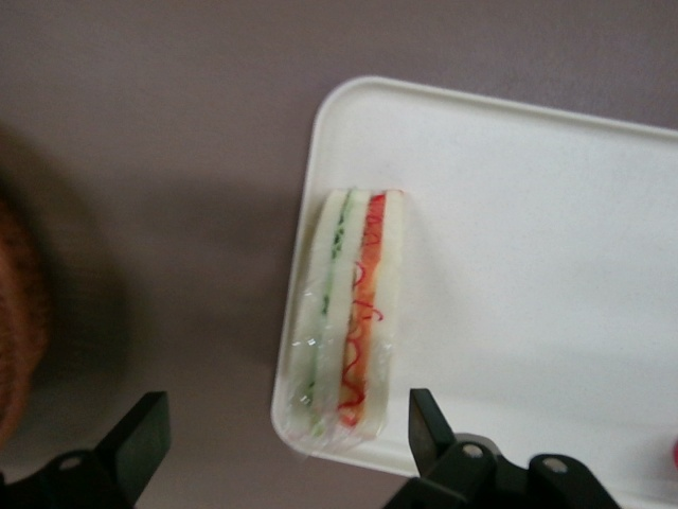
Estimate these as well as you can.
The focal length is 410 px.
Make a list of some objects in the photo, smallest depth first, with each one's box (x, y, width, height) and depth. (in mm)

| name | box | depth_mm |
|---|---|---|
| wrapped sandwich | [287, 189, 117, 260] | 201 |
| white tray | [272, 77, 406, 431] | 274 |

